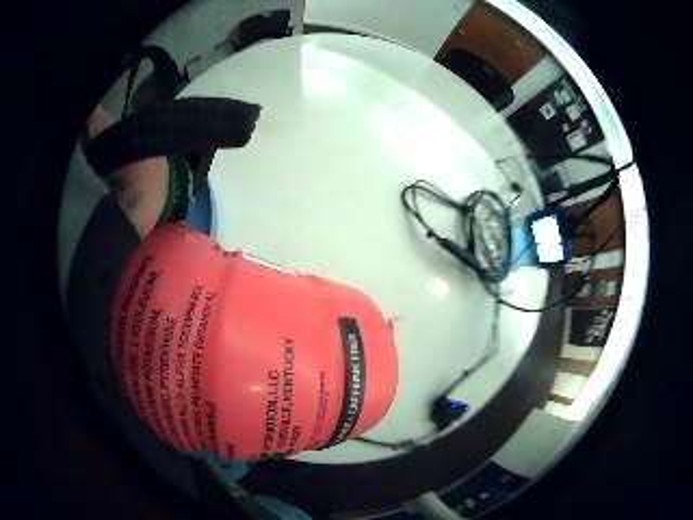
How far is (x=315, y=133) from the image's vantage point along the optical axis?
7.60 inches

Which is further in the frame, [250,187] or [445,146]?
[445,146]

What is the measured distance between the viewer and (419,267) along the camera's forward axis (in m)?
0.200

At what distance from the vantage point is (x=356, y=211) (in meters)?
0.193

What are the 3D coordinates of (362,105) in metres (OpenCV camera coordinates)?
(0.019, -0.252, 0.221)

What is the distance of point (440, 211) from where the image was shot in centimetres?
21.6

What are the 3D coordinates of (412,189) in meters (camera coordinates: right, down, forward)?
(0.084, -0.084, 0.209)

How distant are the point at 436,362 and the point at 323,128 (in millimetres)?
374

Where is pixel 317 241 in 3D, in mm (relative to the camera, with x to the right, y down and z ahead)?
(-38, -10, 179)

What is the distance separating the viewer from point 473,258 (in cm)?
19.3

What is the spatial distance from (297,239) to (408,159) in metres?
0.199

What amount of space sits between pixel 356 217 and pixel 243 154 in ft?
0.570

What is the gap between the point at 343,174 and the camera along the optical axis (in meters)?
0.196

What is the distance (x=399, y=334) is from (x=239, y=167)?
0.293 m

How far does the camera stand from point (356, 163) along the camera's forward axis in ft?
0.663

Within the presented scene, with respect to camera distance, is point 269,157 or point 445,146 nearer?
point 269,157

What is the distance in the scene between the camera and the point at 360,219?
7.57 inches

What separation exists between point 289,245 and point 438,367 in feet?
0.871

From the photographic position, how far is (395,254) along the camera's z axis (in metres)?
0.196

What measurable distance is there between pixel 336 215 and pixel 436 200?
14.9cm
